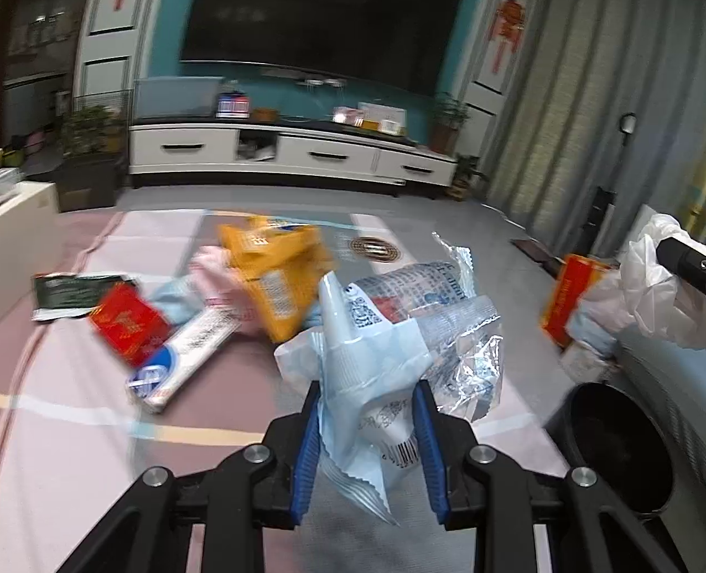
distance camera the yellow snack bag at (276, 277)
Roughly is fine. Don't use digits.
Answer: Twenty-nine centimetres
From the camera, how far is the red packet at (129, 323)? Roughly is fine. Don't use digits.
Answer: Twenty-seven centimetres
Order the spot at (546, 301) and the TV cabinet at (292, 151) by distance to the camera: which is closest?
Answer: The spot at (546, 301)
